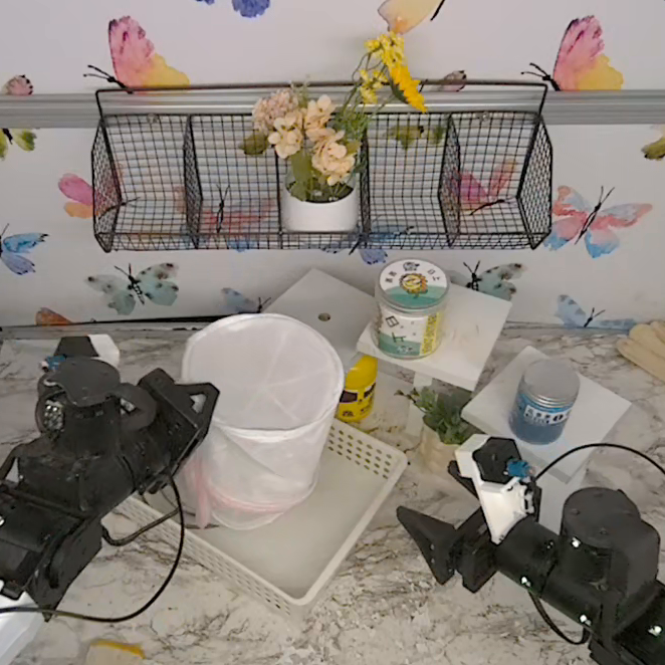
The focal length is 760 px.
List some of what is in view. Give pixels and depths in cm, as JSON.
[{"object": "small green potted plant", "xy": [442, 409], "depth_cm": 100.7}, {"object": "artificial flower bouquet", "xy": [318, 142], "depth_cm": 82.4}, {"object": "white flower pot", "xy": [341, 214], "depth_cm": 92.9}]
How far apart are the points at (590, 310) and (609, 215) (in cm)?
18.5
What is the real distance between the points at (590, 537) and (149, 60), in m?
0.767
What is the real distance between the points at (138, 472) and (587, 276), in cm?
85.6
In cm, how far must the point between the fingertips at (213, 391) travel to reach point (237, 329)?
8.6
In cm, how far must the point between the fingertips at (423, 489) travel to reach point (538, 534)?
13.0
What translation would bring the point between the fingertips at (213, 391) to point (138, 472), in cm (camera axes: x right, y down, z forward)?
-4.4, 6.6, -12.8
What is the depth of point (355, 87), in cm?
85.1
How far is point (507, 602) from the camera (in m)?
0.881
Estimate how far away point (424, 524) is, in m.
0.692
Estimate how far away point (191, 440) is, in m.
0.630
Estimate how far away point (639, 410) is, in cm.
114.0
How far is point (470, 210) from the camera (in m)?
1.140
